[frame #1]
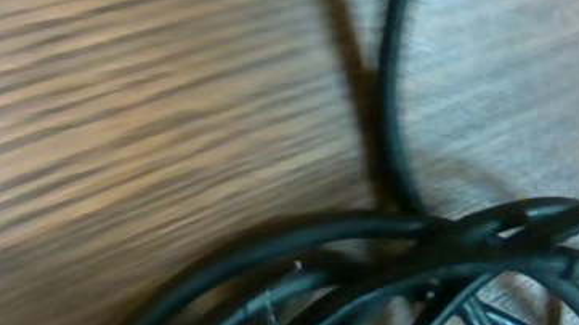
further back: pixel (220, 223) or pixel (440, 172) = pixel (440, 172)
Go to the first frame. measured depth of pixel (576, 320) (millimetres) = 154
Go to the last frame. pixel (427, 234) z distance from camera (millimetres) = 115
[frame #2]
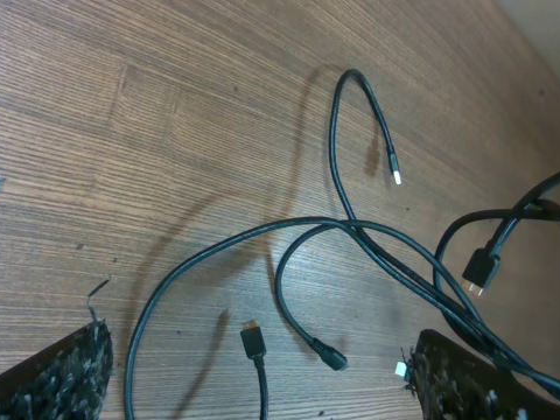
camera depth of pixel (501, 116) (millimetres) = 535
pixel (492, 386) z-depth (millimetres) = 66
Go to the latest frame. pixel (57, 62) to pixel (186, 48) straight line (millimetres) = 83
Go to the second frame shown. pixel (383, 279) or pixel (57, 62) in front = pixel (57, 62)
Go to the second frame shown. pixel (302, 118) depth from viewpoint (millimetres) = 324
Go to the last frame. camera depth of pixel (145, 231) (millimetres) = 251
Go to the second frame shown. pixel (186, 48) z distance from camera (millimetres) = 259
